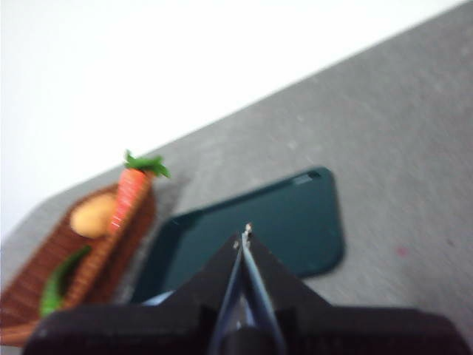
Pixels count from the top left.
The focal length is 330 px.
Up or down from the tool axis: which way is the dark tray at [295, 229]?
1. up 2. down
2. down
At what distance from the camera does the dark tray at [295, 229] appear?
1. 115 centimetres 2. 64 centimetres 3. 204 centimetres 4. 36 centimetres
4. 36 centimetres
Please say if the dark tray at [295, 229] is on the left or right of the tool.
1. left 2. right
2. right
